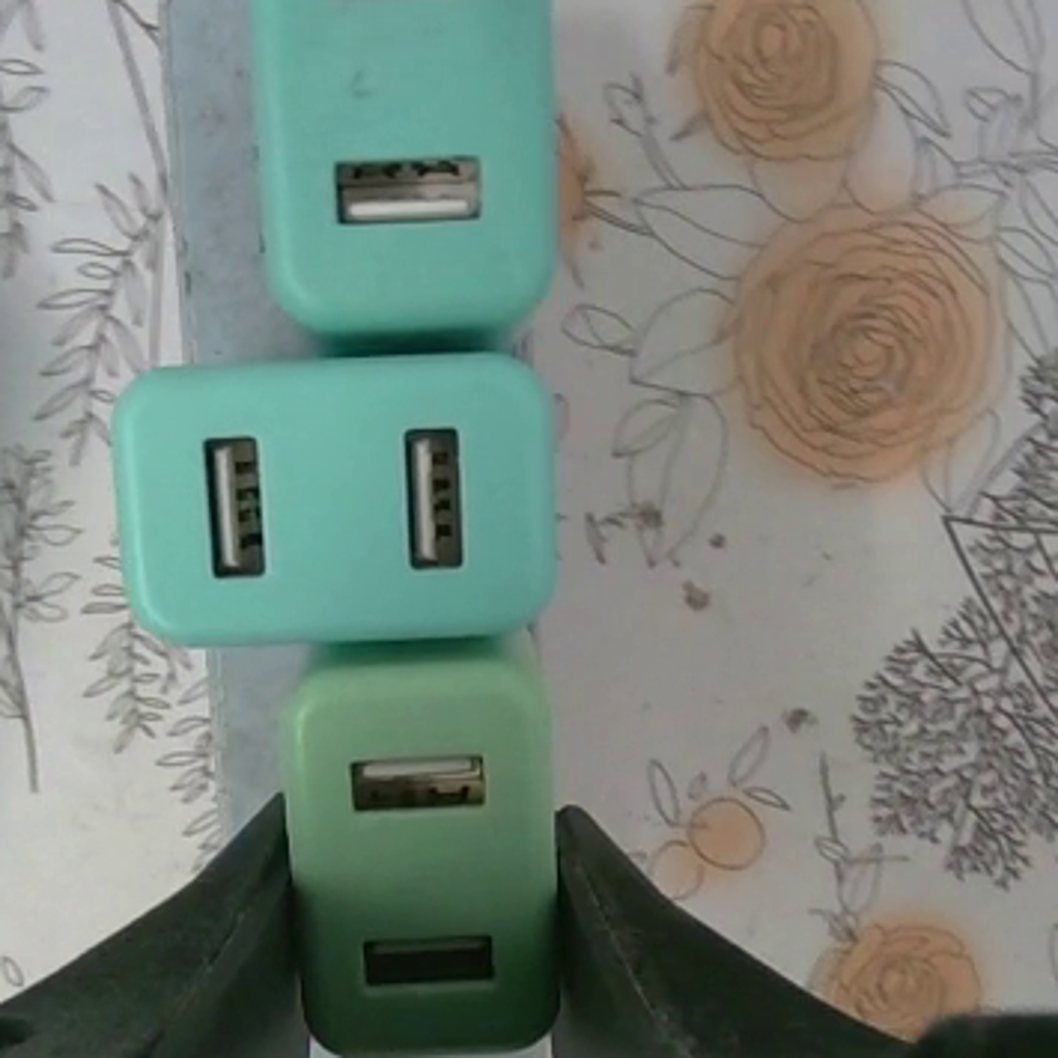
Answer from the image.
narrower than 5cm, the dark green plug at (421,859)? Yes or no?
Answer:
Yes
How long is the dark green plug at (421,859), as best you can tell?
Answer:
0.040m
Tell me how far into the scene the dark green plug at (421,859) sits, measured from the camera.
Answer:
0.111m
